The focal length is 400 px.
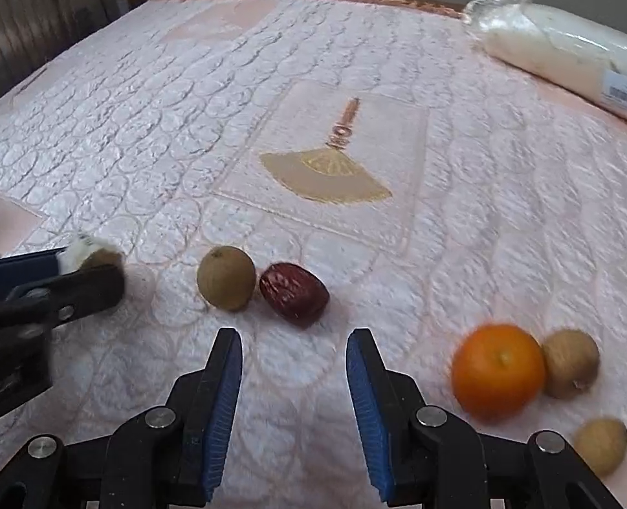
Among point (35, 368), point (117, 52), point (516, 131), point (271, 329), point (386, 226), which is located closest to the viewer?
point (35, 368)

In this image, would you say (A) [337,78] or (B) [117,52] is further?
(B) [117,52]

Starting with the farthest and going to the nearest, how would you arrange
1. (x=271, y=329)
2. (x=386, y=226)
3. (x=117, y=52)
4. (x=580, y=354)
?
(x=117, y=52) > (x=386, y=226) > (x=271, y=329) > (x=580, y=354)

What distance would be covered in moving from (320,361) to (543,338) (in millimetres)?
94

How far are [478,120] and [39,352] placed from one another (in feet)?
0.89

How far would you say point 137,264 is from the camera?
0.18 meters

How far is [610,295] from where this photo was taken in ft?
0.51

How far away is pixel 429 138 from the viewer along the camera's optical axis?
0.23m

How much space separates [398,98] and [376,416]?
9.25 inches

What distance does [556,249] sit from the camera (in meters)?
0.17

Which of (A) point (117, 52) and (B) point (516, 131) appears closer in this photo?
(B) point (516, 131)

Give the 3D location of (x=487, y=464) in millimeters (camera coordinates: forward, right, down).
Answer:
(68, 36, 43)

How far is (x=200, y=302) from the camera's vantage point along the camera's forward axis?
0.16 meters

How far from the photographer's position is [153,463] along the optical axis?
2.45 inches

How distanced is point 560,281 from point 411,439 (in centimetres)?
13.1

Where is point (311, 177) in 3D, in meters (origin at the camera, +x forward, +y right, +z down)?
(0.211, -0.001, -0.041)

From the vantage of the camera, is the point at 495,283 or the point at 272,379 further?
the point at 495,283

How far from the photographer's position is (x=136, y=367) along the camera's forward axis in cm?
14.5

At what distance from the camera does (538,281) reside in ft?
0.54

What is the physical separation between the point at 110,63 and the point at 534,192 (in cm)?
40.5

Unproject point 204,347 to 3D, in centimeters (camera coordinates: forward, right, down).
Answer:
(15.1, -4.3, 3.7)

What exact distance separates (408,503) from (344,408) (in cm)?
6.8

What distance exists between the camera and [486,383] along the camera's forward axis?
115mm
